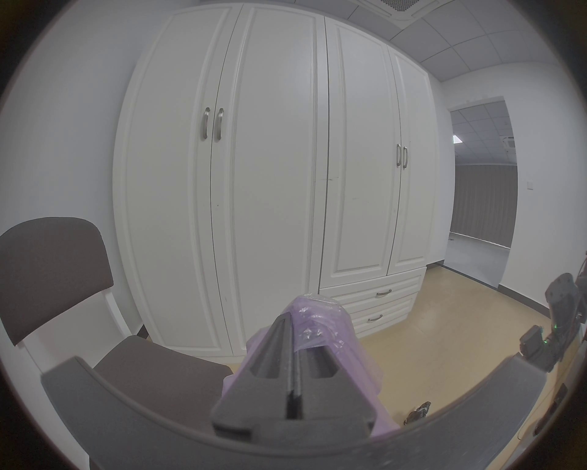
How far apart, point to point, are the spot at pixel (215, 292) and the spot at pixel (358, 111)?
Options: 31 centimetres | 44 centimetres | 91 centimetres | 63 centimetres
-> 91 centimetres
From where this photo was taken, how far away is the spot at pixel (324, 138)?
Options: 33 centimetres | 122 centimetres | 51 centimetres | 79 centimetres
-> 51 centimetres
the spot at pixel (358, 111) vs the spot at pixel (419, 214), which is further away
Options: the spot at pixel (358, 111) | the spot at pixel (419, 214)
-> the spot at pixel (419, 214)
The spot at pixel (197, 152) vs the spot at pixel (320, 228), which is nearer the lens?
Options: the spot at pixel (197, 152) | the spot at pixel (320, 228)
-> the spot at pixel (197, 152)
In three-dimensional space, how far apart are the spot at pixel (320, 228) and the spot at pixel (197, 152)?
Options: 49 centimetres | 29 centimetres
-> 49 centimetres
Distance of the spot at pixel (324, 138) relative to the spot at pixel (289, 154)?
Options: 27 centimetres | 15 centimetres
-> 15 centimetres
